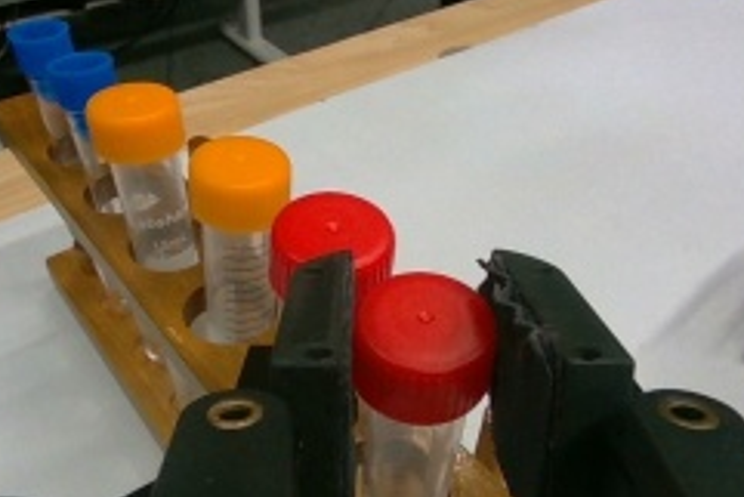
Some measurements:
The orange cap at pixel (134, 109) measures 0.02 m across.
